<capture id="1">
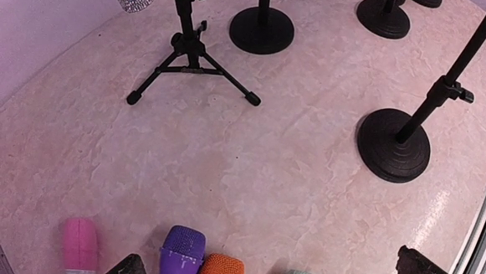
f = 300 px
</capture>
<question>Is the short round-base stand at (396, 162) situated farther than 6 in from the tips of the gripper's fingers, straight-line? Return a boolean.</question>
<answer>true</answer>
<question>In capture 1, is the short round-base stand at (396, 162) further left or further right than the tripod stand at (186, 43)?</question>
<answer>right</answer>
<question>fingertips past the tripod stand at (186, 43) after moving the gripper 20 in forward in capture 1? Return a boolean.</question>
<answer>true</answer>
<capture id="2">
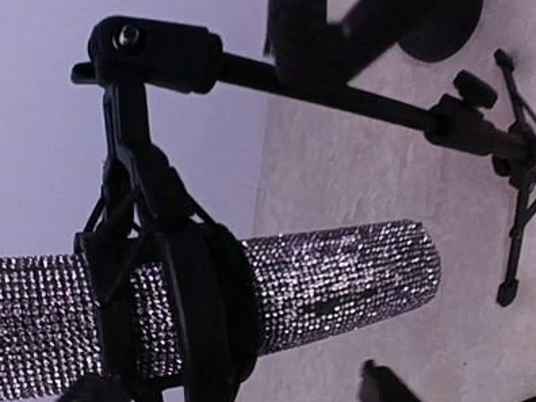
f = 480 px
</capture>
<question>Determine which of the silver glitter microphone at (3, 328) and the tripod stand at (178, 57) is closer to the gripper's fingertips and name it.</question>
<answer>the silver glitter microphone</answer>
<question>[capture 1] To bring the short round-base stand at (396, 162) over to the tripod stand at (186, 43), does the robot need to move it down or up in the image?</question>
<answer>up</answer>
